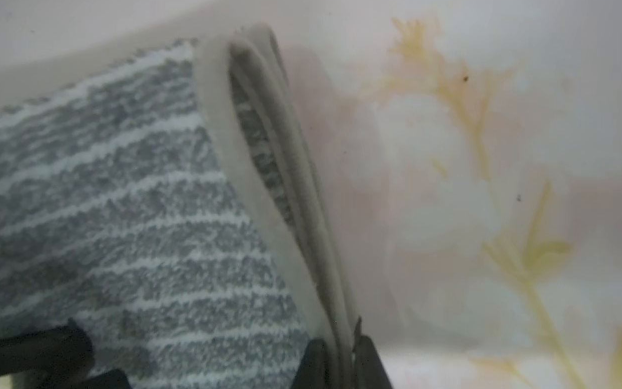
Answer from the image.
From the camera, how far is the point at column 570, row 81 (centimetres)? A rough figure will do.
About 9 cm
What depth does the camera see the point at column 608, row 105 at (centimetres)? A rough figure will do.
About 9 cm
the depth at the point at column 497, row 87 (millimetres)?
About 99 mm
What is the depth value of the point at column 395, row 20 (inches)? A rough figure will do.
About 4 in
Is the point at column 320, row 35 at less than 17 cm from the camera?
Yes
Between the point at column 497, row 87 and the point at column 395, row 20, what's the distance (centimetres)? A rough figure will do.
About 4 cm
